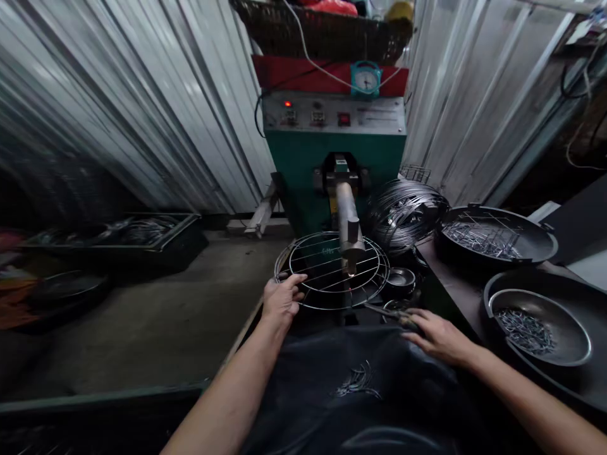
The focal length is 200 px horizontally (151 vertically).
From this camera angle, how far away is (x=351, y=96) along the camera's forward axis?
491mm

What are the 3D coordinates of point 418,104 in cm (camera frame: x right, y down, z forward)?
(54.7, -80.3, 87.1)

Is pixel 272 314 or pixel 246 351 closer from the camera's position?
pixel 246 351

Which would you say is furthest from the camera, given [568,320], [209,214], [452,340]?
[209,214]

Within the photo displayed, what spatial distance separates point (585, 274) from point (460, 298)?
5.710ft

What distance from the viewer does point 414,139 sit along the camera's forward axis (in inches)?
39.39

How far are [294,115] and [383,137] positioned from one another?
22.5cm

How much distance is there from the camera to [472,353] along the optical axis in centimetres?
23.1

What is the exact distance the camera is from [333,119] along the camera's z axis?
50.0 centimetres

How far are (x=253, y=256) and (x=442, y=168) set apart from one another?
1.49 meters

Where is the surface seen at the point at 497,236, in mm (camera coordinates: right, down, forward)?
(780, 49, 622)

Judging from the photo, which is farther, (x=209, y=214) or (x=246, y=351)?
(x=209, y=214)

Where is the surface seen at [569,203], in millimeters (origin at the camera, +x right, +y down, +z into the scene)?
(1974, -256, 986)

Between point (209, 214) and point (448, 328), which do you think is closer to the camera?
point (448, 328)

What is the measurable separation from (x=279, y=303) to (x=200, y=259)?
1387 millimetres

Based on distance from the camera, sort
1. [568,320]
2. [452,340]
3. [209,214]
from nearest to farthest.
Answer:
1. [452,340]
2. [568,320]
3. [209,214]

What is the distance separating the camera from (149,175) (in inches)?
56.40

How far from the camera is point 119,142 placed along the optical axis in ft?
4.18

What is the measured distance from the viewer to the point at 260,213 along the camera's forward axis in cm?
54.3

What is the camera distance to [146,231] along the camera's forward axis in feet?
4.72

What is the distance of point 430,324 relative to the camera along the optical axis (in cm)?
28.0

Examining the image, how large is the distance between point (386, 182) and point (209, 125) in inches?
38.12

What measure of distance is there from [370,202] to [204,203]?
1.28 m
